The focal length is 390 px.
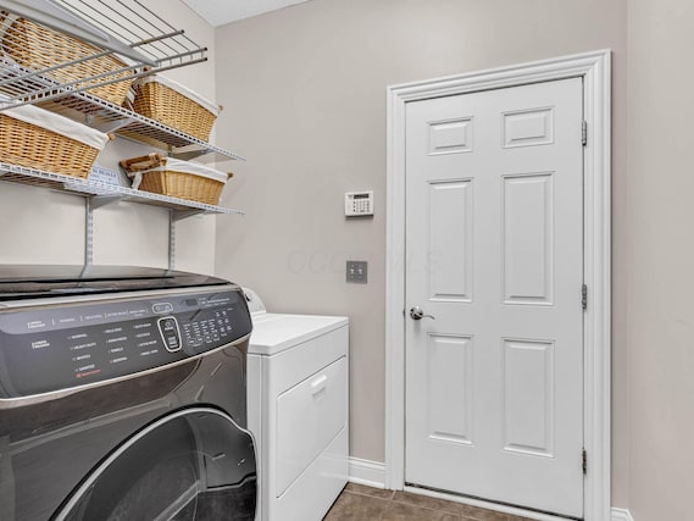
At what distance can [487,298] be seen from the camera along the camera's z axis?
183 cm

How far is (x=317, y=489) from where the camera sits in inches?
67.0

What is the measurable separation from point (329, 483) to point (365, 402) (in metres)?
0.41

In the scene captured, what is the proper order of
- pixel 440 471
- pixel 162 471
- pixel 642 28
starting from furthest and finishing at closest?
pixel 440 471 → pixel 642 28 → pixel 162 471

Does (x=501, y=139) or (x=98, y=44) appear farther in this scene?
(x=501, y=139)

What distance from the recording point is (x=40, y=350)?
69 centimetres

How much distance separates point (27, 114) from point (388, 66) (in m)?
1.53

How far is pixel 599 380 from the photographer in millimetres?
1641

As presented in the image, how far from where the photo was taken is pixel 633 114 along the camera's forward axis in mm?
1560

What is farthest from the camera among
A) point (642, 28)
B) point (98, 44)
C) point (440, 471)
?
point (440, 471)

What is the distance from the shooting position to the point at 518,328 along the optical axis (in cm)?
178

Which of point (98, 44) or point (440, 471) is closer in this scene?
point (98, 44)

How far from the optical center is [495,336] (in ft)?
5.96

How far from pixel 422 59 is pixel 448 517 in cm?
218

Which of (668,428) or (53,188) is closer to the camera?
(668,428)

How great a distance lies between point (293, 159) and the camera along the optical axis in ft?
7.34

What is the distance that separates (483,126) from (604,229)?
0.71 metres

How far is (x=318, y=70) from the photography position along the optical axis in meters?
2.18

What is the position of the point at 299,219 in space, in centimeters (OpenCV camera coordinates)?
(-26, -23, 222)

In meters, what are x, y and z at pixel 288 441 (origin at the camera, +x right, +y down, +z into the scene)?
(-0.21, 0.67, 1.46)

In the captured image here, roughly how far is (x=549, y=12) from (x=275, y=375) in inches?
76.9

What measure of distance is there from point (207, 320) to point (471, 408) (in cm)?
137

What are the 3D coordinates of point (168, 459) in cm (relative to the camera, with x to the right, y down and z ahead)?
(-41, 46, 93)
